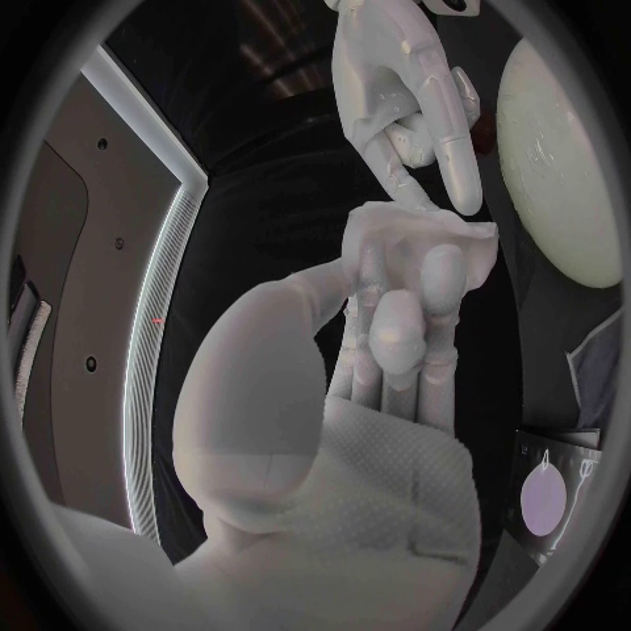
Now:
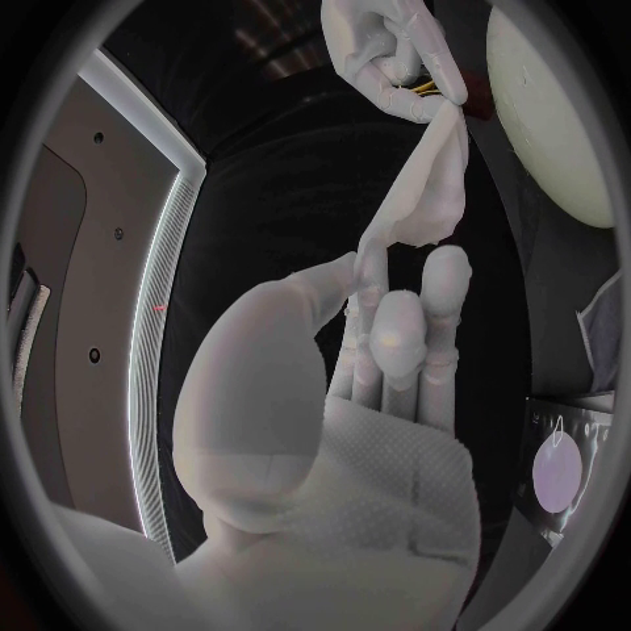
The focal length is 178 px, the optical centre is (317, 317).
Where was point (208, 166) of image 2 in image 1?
[210, 181]
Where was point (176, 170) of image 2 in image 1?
[178, 183]
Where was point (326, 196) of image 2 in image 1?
[326, 220]
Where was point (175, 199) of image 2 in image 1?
[176, 212]
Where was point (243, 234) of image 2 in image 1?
[243, 253]
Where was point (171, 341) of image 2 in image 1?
[168, 354]
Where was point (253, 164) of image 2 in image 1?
[254, 183]
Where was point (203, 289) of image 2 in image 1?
[201, 306]
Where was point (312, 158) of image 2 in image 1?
[312, 180]
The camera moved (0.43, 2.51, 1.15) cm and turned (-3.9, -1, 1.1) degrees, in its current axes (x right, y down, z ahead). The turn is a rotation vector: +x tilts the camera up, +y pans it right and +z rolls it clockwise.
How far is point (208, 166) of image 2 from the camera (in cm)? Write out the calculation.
In image 1: (210, 181)
Lens distortion: too large to triangulate
Estimated depth ~ 123.2 cm
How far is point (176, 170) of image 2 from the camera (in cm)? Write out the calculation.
In image 1: (178, 183)
Lens distortion: too large to triangulate
Estimated depth ~ 98.5 cm
